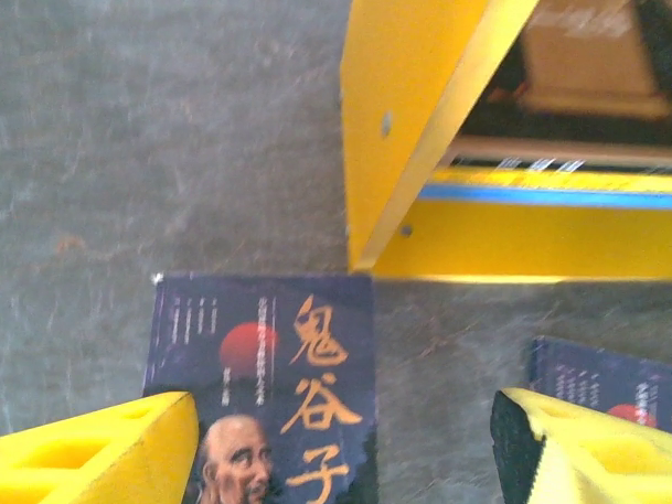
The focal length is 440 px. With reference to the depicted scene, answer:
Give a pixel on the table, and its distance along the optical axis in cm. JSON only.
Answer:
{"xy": [152, 130], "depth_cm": 34.5}

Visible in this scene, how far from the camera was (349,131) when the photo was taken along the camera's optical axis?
0.334 metres

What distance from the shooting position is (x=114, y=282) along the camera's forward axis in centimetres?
30.0

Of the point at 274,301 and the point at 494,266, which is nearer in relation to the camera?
the point at 274,301

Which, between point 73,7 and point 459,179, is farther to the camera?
point 73,7

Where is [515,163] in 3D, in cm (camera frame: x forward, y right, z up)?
(17.7, 7.4, 3.6)

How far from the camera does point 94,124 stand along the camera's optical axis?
34.1 cm

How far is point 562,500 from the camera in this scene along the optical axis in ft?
0.209

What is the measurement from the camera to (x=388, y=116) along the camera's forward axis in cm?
20.7

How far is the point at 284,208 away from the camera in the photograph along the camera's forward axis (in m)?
0.336

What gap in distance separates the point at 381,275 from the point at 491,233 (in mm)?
96

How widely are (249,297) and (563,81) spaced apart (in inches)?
8.49

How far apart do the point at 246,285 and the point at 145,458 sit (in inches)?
8.74

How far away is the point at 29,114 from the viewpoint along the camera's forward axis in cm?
33.6

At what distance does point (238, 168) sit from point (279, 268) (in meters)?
0.090

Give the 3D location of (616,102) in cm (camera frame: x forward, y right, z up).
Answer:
(18.7, 12.2, 6.5)

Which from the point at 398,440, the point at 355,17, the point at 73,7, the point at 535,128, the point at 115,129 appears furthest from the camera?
the point at 73,7

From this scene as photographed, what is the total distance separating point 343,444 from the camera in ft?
0.879
